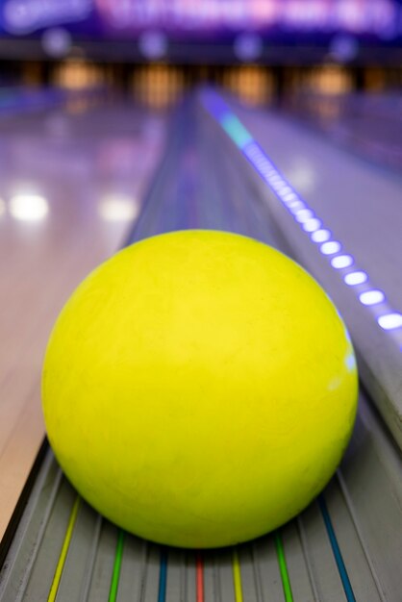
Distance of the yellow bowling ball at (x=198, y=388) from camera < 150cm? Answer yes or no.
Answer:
Yes.
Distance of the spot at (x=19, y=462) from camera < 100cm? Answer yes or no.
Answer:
Yes.
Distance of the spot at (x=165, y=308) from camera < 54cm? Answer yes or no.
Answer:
No.
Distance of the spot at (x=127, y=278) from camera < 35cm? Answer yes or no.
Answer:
No.
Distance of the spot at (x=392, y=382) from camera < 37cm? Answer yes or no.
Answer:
No.
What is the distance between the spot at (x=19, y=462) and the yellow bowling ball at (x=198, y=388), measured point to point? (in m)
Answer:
0.190m.
